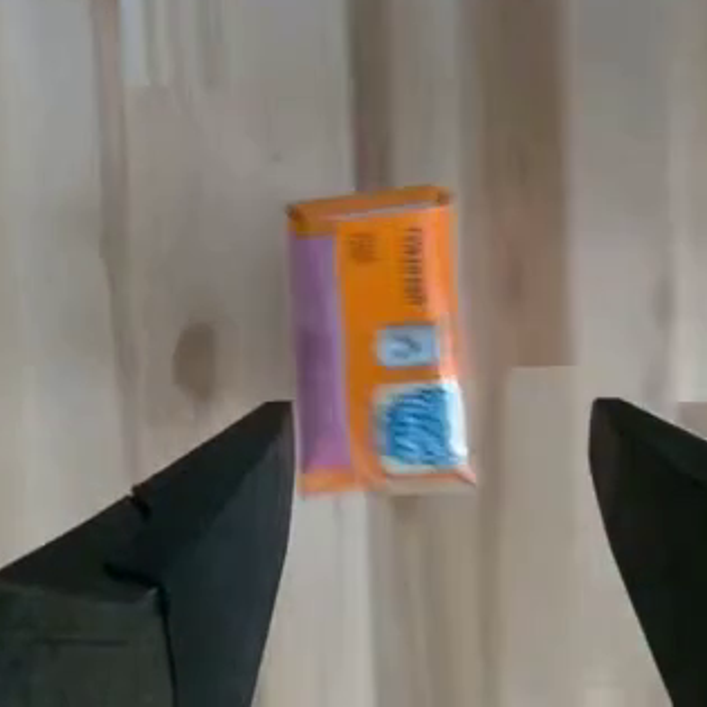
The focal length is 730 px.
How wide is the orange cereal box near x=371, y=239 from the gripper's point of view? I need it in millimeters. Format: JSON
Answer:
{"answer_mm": 38}
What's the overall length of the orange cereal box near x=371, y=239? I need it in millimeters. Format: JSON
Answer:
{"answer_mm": 69}
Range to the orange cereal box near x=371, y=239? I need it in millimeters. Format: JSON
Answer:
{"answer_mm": 167}
